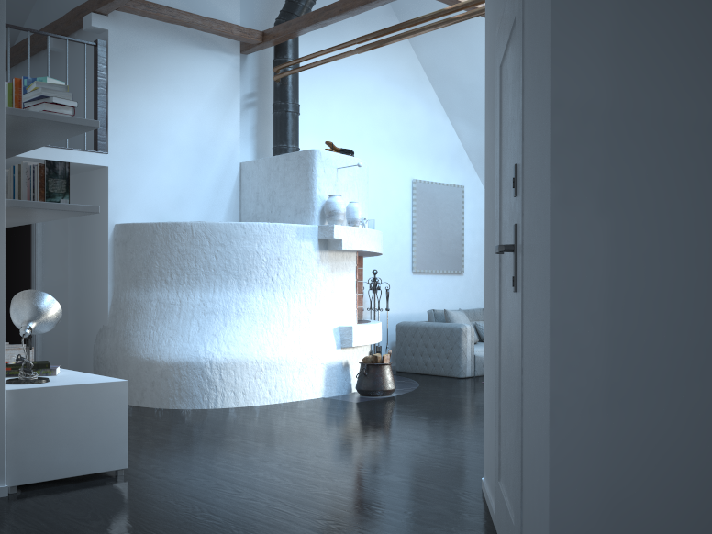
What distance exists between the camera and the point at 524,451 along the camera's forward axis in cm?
234

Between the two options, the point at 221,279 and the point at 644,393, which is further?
the point at 221,279

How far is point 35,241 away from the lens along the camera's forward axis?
8025mm

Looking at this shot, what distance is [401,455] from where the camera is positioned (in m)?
4.83

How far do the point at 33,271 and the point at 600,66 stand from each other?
23.9 ft

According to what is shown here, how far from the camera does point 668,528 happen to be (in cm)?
161

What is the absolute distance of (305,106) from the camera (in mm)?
9317

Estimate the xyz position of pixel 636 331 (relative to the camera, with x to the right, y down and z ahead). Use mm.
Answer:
(588, 136, 1678)

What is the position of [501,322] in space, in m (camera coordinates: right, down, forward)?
(0.57, 0.22, 3.16)

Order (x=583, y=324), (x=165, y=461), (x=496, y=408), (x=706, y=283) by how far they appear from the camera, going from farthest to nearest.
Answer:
(x=165, y=461)
(x=496, y=408)
(x=583, y=324)
(x=706, y=283)

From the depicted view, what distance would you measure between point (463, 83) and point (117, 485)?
7536 millimetres

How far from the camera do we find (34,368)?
4.58m

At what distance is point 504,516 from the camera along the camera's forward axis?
9.54 ft

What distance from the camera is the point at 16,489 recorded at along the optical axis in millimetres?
4007

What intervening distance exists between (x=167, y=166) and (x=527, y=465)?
633 cm

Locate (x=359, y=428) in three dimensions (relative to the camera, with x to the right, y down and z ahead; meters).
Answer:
(0.02, 1.16, 5.82)

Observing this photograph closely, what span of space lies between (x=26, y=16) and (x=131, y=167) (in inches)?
107

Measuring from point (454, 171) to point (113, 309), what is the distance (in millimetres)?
5205

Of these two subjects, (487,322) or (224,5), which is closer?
(487,322)

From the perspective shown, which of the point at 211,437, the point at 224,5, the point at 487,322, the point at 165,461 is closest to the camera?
the point at 487,322

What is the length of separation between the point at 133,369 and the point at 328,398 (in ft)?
5.66

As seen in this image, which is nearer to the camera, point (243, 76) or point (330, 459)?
point (330, 459)

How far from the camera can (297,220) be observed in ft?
25.5
